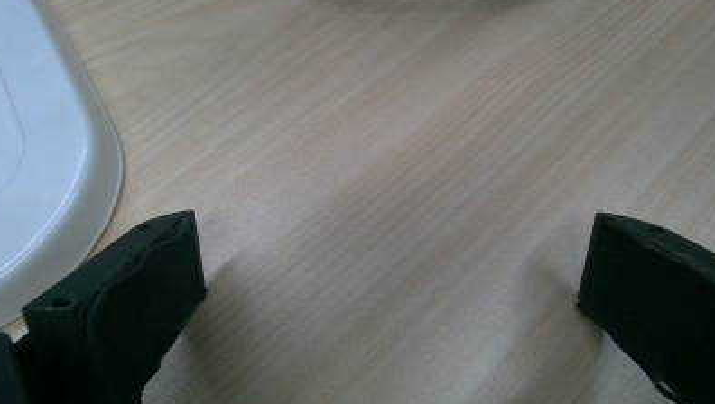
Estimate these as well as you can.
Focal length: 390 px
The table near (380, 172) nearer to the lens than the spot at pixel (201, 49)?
Yes
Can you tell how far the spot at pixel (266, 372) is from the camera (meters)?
0.090
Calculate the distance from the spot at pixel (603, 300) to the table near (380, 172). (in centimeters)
6.3
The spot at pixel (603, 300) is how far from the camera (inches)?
3.0
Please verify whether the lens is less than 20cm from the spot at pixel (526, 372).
Yes
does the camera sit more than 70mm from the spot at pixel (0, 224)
Yes
